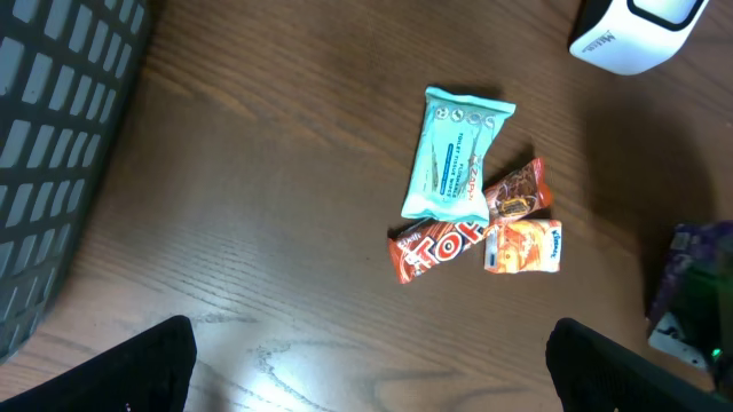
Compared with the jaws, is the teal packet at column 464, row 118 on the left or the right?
right
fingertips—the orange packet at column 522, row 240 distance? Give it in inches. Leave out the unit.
12.5
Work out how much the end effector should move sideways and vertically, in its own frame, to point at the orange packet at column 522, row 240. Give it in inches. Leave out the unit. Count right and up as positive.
(6.1, -4.8)
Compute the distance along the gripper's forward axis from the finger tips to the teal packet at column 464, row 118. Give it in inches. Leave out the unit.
10.9
